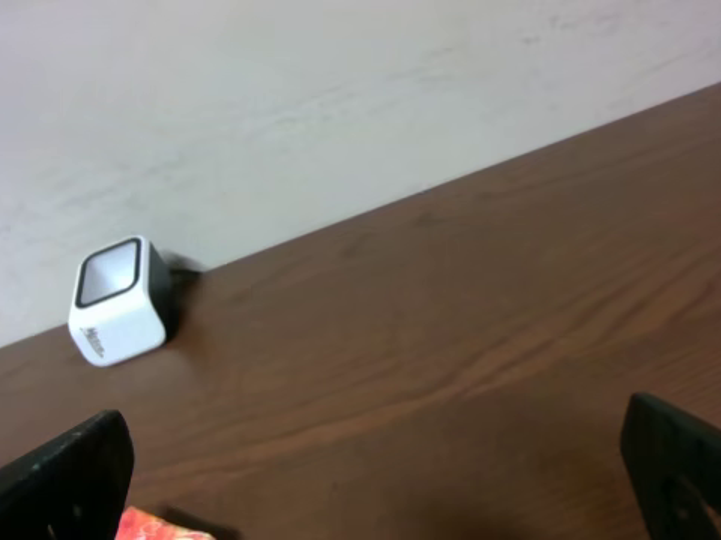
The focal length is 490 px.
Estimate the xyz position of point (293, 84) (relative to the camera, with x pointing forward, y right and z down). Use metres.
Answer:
(0.534, -0.073, -0.204)

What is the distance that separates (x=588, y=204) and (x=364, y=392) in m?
0.276

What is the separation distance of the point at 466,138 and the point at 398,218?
12.9cm

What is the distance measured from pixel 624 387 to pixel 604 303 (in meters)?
0.077

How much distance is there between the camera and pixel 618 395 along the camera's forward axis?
27.4 centimetres

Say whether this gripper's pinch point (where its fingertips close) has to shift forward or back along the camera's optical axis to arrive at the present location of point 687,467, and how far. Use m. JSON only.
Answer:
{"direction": "back", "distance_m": 0.018}

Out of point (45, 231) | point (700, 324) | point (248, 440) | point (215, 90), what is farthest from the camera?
point (45, 231)

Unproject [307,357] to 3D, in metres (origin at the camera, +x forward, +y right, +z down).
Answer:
(0.402, -0.044, 0.072)

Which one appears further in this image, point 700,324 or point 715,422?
point 700,324

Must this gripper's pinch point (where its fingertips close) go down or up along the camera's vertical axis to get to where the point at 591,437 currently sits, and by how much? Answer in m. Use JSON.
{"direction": "down", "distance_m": 0.055}

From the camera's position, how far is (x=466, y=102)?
559 millimetres

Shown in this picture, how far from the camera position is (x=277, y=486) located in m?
0.303

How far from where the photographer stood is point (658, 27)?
21.19 inches

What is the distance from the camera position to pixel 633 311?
32.3 cm

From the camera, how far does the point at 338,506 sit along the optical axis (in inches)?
10.91

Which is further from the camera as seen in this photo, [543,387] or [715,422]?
[543,387]

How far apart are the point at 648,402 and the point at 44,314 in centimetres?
72.5

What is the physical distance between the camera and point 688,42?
0.549m

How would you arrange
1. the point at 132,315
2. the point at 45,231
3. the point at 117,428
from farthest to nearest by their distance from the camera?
1. the point at 45,231
2. the point at 132,315
3. the point at 117,428

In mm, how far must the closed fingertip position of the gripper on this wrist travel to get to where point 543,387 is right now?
233

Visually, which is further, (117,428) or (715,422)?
(715,422)

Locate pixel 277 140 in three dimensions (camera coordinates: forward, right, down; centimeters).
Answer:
(56.1, -9.6, -14.9)

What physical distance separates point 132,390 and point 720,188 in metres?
0.545

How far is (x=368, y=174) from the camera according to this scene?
59.0 centimetres

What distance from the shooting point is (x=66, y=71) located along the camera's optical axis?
510 mm

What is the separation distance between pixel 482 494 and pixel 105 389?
374mm

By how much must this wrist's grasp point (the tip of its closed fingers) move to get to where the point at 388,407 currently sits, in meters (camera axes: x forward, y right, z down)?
(0.232, 0.018, 0.058)
